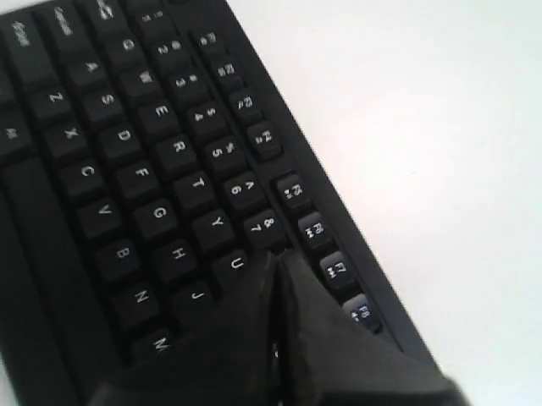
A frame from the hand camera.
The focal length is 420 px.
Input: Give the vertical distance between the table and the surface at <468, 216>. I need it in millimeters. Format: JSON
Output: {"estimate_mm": 0}
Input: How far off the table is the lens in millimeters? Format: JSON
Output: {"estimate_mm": 190}
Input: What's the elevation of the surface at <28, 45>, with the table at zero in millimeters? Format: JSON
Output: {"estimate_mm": 22}
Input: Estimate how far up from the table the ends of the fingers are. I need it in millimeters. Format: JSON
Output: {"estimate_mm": 67}
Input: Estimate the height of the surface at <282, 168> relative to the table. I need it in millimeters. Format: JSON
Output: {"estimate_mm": 23}
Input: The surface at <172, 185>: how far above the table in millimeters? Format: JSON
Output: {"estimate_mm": 23}
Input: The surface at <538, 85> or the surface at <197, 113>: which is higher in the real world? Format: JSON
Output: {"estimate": "surface at <197, 113>"}
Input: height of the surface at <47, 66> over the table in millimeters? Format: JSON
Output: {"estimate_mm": 23}
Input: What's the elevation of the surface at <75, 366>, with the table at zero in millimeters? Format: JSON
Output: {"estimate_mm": 19}
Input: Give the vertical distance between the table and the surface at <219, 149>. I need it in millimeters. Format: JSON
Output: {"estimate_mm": 24}
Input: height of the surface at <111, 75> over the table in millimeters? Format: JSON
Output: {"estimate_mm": 21}
